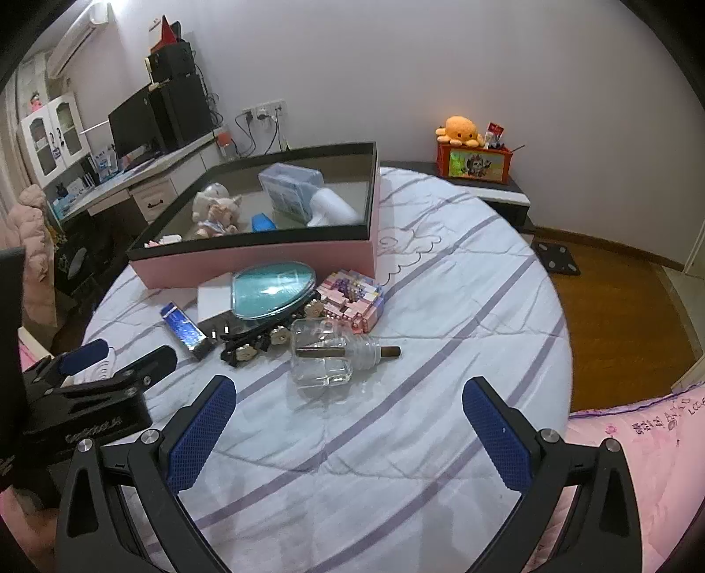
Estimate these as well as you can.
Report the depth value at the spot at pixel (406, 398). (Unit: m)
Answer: It's roughly 0.160 m from the lens.
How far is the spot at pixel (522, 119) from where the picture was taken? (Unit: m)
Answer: Estimated at 0.897 m.
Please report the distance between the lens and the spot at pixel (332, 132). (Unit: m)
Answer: Roughly 1.171 m from the viewpoint.
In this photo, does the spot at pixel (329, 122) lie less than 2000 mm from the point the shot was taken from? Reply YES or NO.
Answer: YES
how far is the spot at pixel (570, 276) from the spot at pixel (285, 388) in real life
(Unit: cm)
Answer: Roughly 159.3 cm.
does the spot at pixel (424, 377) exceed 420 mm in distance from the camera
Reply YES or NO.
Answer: NO
